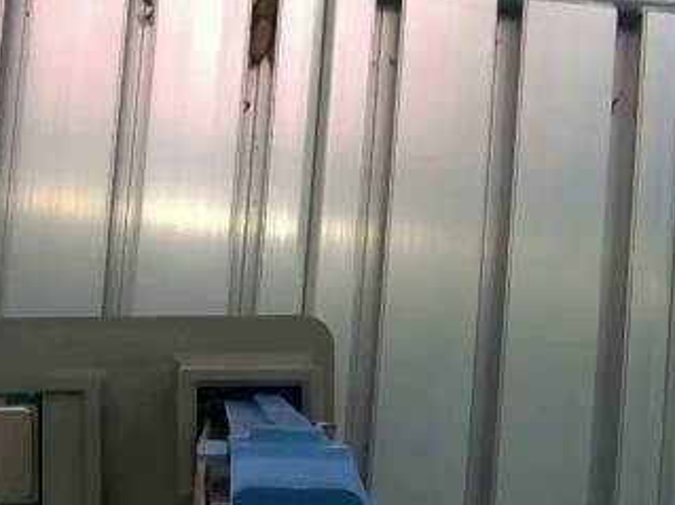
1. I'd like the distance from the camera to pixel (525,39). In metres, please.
0.289 m
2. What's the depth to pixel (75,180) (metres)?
0.262 m
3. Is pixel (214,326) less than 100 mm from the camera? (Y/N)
N
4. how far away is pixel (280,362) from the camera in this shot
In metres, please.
0.236 m
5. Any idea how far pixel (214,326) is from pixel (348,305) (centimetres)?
4.4 cm
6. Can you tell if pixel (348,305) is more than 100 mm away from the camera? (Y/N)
Y
